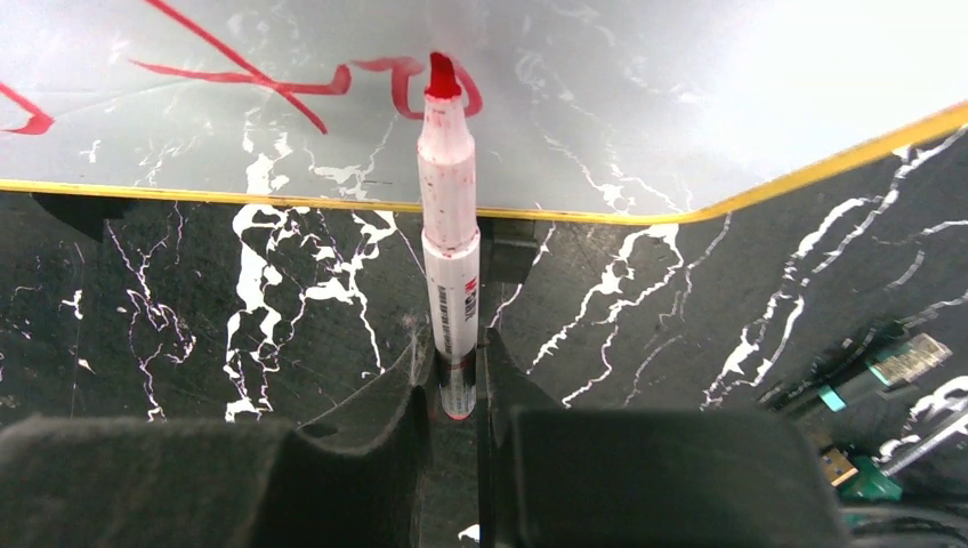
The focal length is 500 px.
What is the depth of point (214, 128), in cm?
9.7
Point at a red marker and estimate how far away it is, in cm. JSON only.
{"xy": [449, 228], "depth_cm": 8.4}
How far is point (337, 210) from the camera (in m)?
0.181
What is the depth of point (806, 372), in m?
0.203
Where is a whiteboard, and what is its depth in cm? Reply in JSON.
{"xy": [685, 103], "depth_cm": 6.9}
